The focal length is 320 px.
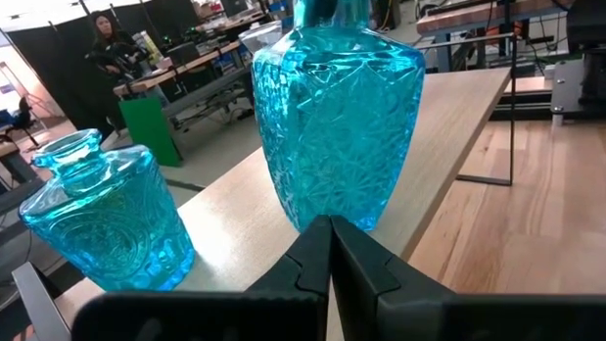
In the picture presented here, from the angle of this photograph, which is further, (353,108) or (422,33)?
(422,33)

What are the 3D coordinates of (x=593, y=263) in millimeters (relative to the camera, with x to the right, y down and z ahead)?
(256, 82, 275)

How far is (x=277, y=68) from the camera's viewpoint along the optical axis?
12.4cm

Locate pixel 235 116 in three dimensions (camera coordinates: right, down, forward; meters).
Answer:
(-0.833, -0.670, 3.926)

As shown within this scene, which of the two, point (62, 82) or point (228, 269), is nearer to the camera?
point (228, 269)

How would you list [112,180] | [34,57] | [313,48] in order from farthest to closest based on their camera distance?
[34,57], [112,180], [313,48]

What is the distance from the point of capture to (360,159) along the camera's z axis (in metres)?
0.136

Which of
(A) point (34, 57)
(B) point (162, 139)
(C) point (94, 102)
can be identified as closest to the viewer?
(B) point (162, 139)

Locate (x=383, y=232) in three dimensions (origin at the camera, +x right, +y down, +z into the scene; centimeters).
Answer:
(4.5, 3.5, 17.8)

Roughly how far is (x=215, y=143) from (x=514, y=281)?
333.1cm

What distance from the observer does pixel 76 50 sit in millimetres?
3618

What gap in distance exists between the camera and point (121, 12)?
3.472 meters

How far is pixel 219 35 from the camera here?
366.2 centimetres

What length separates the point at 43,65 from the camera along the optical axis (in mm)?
3484

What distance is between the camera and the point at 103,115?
3975 mm

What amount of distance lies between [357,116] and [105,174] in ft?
0.413

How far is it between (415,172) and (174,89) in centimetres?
355.7

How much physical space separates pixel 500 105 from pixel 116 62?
3.332 meters

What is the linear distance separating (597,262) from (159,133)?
10.875 ft

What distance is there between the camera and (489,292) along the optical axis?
281 millimetres

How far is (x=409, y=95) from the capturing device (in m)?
0.129

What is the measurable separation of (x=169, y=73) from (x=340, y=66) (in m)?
3.230

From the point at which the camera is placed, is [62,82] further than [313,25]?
Yes
